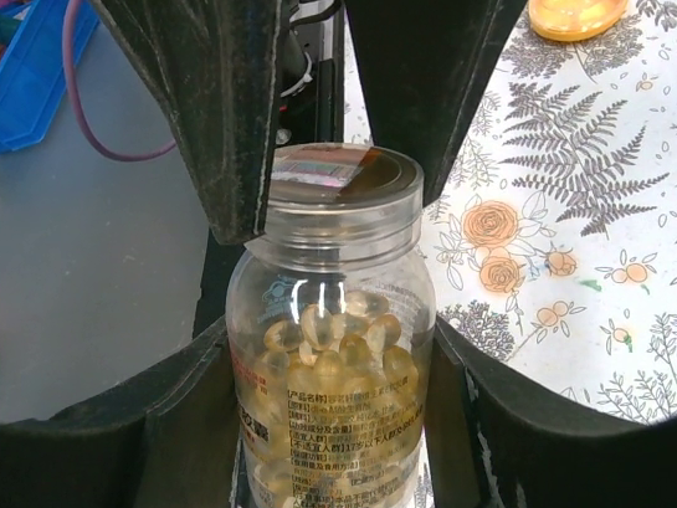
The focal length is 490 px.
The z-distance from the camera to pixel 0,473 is 0.04 m.
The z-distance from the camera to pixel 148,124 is 0.57 m.
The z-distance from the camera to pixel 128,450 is 0.06 m.
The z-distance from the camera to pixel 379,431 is 0.11 m.
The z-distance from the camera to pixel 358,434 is 0.11 m.
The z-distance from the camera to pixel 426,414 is 0.13 m.
